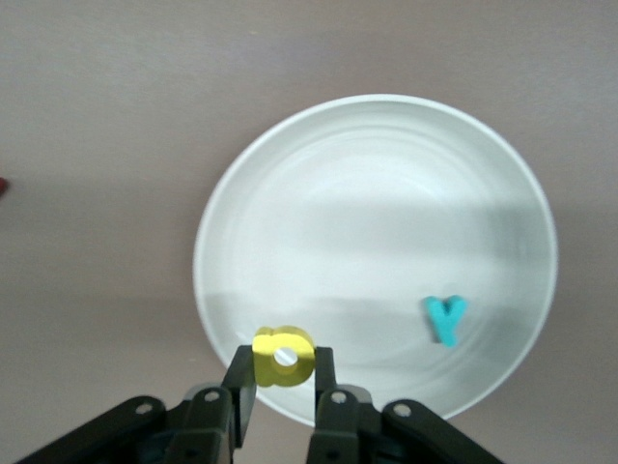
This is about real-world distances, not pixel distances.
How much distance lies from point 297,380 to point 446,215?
0.421 feet

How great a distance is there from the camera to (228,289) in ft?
0.722

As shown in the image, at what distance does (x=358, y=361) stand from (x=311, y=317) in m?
0.044

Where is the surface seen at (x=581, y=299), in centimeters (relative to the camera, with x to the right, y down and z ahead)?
(17.0, 4.1, 23.3)

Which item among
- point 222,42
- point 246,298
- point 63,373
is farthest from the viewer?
point 63,373

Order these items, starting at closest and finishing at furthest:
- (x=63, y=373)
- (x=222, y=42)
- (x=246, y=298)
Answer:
(x=222, y=42), (x=246, y=298), (x=63, y=373)

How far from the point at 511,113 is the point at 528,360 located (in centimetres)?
15.8

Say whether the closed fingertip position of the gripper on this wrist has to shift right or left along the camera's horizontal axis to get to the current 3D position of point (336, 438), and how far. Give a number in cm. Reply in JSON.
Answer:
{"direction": "right", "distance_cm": 1.7}

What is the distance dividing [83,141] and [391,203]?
185mm

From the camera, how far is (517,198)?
20.0 cm

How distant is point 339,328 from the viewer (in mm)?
238

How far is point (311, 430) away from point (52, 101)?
26.6 centimetres

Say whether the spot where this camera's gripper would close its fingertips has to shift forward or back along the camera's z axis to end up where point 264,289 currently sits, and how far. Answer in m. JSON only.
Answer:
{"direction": "forward", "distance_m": 0.067}

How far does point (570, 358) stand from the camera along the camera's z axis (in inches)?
9.54

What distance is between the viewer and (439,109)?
7.23 inches

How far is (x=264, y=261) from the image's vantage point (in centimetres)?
22.6

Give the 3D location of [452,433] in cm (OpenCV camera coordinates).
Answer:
(3.8, 5.4, 10.0)

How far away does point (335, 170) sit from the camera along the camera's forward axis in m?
0.214

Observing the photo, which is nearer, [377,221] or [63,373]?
[377,221]

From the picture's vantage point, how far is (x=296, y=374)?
15.1 centimetres

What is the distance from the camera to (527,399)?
0.250 meters

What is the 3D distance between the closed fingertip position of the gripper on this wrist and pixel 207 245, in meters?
0.082

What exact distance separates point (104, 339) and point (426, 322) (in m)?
0.212

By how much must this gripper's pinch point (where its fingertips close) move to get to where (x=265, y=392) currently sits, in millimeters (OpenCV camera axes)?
(-18, 38, 64)

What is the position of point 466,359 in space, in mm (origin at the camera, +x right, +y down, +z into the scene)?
(97, 79, 232)

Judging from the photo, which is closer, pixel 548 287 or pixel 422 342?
pixel 548 287

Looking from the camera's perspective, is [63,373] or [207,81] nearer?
[207,81]
